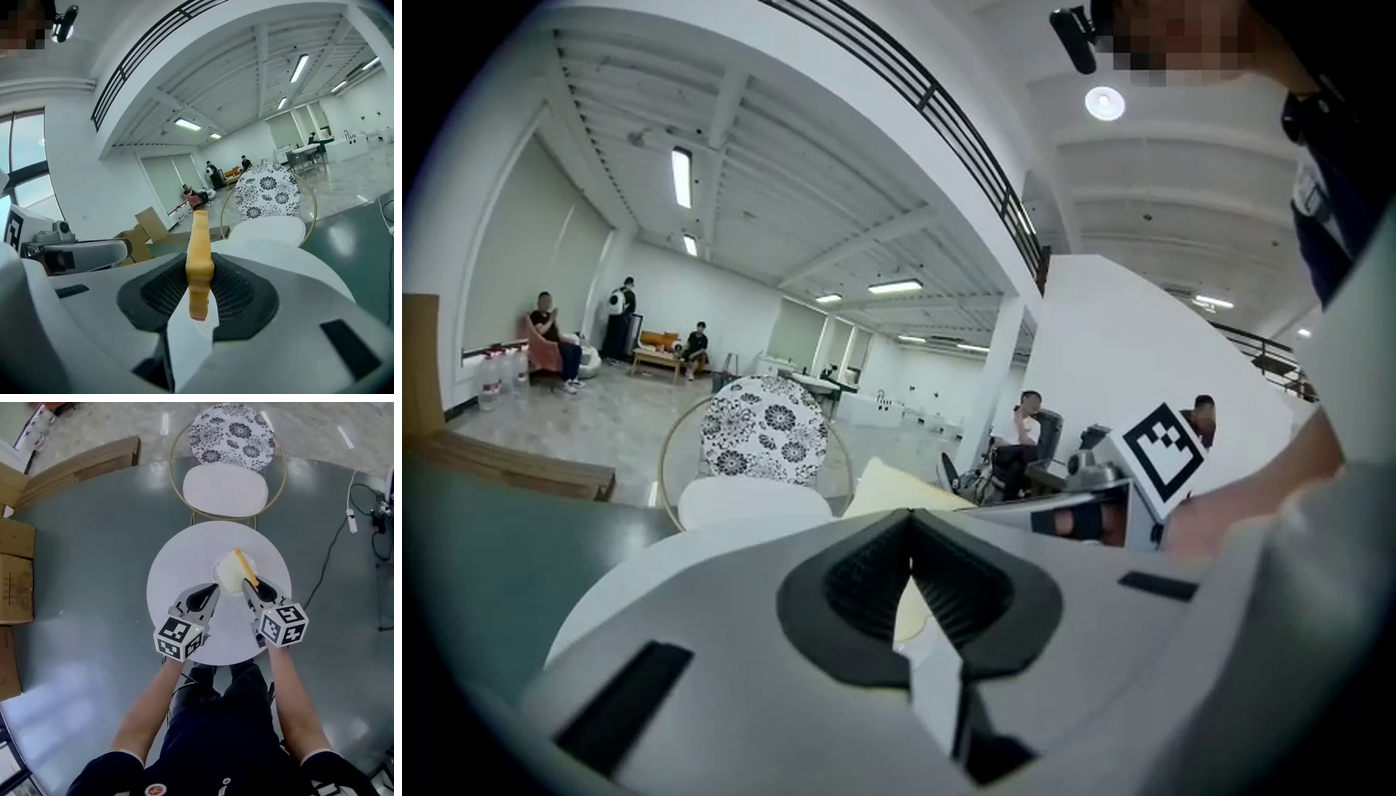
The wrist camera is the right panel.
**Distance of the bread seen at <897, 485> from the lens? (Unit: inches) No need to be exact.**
8

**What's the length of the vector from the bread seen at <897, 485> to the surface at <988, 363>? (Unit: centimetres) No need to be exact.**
293

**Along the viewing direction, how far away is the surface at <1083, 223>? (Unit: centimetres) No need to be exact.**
380

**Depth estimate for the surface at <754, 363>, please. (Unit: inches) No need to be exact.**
194

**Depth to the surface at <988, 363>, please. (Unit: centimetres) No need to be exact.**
286

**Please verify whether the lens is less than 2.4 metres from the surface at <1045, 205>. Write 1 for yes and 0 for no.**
0

